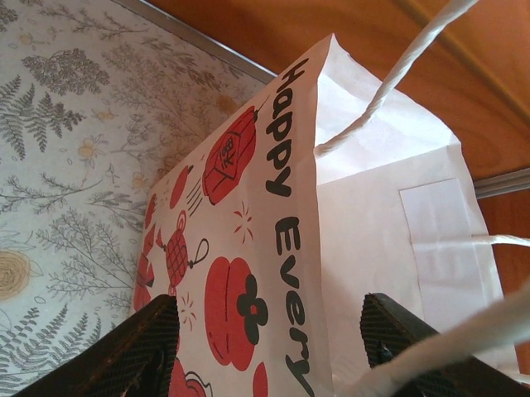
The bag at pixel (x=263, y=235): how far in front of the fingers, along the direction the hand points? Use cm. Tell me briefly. The axial distance from the jaws to the bag at pixel (x=263, y=235) is 4.1 cm.
